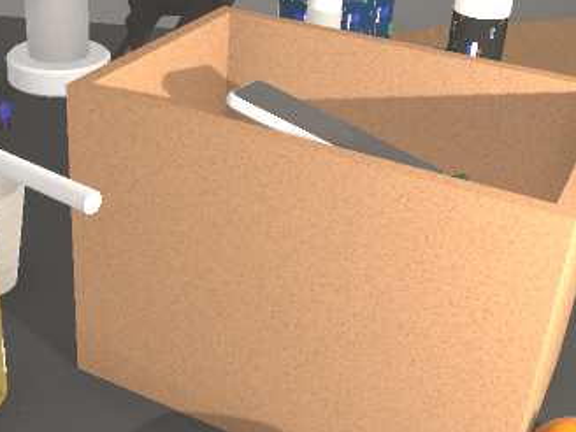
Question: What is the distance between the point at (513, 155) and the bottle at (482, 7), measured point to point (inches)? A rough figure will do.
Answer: 19 inches.

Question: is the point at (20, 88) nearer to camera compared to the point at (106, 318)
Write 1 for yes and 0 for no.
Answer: 0

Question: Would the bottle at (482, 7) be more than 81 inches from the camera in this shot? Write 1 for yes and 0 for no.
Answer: 0

